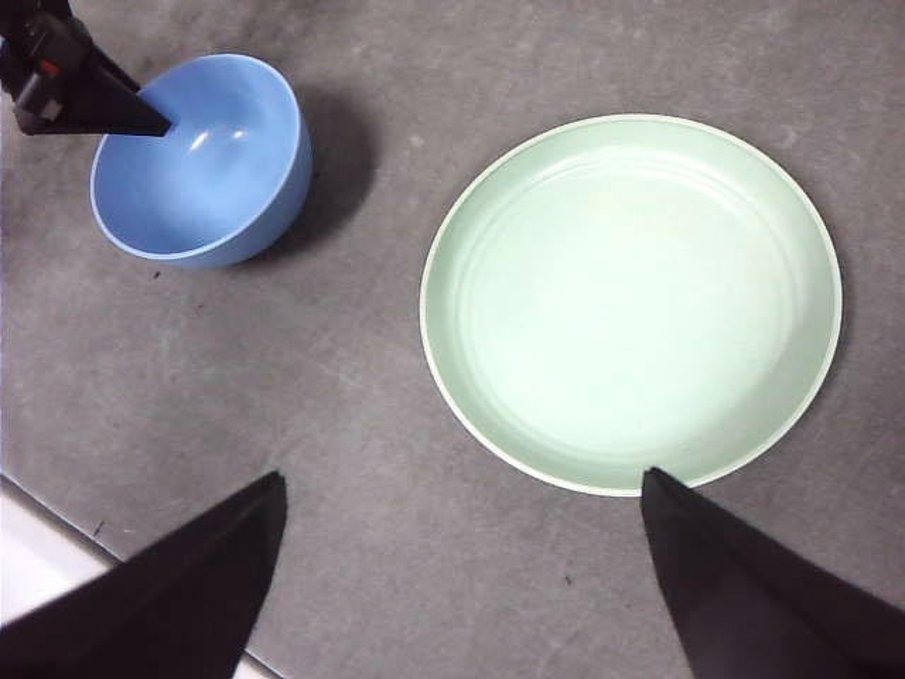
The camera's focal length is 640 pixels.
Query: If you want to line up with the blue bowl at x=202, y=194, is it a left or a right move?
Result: left
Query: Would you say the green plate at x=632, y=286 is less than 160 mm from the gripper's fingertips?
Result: no
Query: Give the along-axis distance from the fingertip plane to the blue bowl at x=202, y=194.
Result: 318 mm
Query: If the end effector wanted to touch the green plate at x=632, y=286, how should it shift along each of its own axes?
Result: 89 mm to the right, 24 mm down, 219 mm forward
